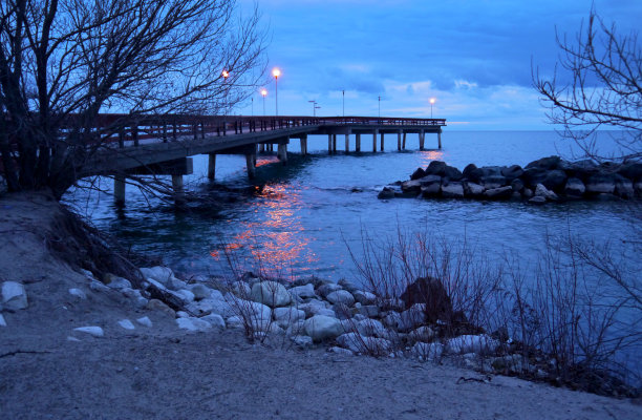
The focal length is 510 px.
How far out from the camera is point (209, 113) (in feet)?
32.4

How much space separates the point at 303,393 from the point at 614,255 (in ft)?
39.9

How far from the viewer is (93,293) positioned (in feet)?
19.4

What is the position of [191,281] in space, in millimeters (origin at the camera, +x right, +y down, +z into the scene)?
(-2444, 1355, 9711)

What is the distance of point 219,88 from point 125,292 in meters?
4.53

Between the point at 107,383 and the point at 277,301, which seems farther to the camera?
the point at 277,301

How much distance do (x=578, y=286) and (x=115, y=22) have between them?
9537mm

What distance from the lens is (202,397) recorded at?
3.91 meters

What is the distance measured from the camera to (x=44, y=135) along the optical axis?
291 inches

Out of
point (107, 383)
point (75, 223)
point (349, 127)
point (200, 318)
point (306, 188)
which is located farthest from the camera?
point (349, 127)

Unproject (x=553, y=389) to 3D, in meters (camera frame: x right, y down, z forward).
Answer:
(2.06, 1.58, 4.56)

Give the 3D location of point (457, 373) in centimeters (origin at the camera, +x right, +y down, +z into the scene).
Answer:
(127, 151, 477)

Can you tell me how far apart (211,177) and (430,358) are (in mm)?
30902

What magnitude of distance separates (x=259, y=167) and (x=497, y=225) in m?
33.2

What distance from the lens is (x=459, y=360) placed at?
5402 millimetres

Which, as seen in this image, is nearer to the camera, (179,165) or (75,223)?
(75,223)

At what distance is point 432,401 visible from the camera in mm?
4039

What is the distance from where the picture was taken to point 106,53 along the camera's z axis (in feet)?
26.5

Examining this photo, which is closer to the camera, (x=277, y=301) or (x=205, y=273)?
(x=277, y=301)

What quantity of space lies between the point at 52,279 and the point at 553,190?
26.0 metres

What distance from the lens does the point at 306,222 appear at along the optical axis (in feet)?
65.7

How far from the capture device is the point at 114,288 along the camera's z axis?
22.0ft

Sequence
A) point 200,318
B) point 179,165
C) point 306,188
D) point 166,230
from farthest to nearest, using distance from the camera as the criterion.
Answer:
point 306,188 → point 179,165 → point 166,230 → point 200,318
